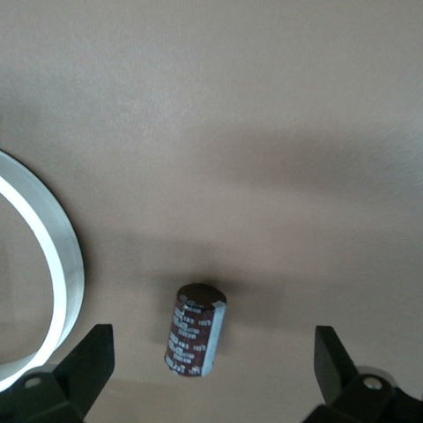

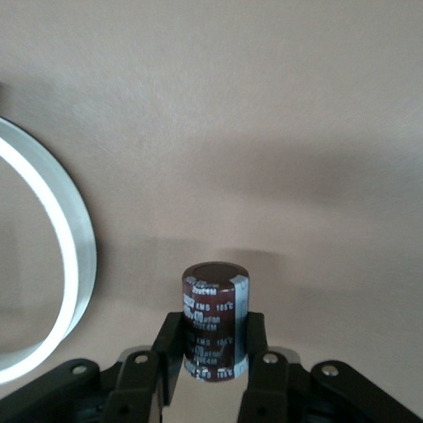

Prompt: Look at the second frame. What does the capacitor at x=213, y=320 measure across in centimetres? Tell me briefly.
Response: Around 2.7cm across.

